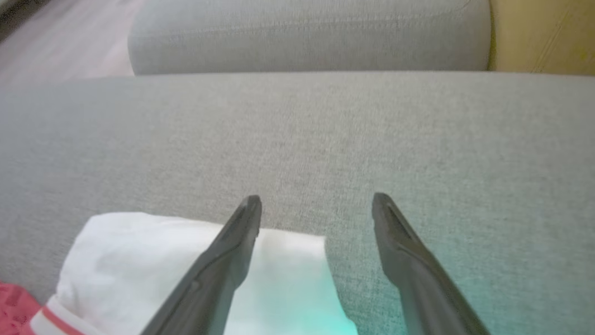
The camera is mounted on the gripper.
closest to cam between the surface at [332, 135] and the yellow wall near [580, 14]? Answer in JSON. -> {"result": "surface at [332, 135]"}
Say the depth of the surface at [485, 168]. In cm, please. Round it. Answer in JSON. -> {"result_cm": 15}
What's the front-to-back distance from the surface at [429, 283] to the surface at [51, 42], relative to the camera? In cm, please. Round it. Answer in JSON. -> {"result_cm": 138}
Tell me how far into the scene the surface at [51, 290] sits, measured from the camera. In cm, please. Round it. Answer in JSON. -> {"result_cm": 16}
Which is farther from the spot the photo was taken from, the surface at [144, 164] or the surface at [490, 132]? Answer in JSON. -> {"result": "surface at [144, 164]"}
